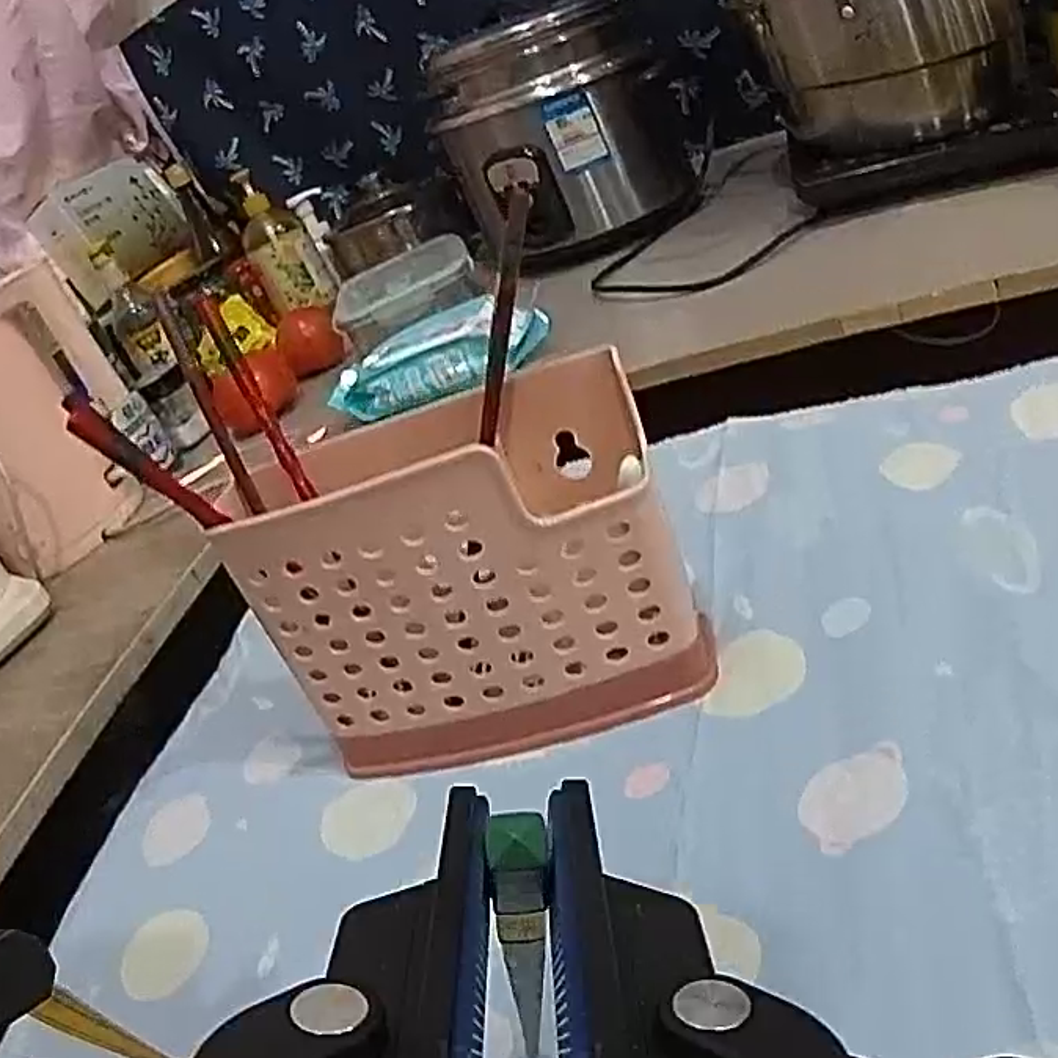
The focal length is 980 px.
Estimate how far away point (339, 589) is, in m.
0.404
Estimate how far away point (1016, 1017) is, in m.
0.242
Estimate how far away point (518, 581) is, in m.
0.394
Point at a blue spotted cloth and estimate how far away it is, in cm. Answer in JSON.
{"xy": [284, 71], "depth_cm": 118.1}
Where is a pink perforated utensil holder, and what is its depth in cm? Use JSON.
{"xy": [459, 603], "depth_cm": 40.2}
